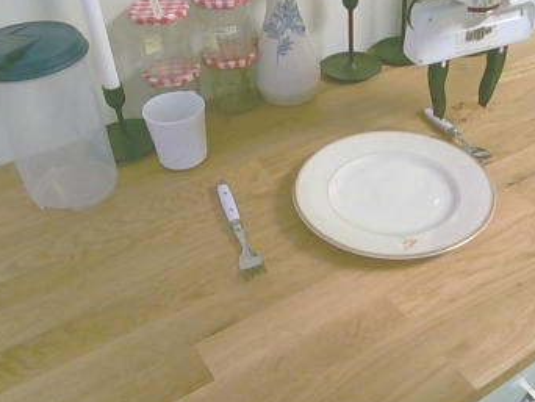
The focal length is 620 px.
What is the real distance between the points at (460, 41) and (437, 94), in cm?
8.1
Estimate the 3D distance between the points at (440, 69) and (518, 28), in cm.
12.7
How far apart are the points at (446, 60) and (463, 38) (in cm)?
3.7
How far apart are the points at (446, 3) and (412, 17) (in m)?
0.049
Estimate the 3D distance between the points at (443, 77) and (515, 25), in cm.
12.2
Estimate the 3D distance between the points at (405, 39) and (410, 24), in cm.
2.8
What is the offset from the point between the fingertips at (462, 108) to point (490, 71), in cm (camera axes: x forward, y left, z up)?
-2.1, -3.6, 5.2
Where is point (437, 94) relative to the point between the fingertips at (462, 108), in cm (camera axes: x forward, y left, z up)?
-5.2, 4.5, 1.5
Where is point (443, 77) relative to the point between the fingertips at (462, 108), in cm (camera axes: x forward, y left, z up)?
-6.4, 3.9, 3.7
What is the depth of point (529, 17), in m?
0.849
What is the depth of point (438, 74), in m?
0.838
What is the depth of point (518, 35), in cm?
85.7
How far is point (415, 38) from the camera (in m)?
0.786
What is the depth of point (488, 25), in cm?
82.4
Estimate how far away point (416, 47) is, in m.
0.790
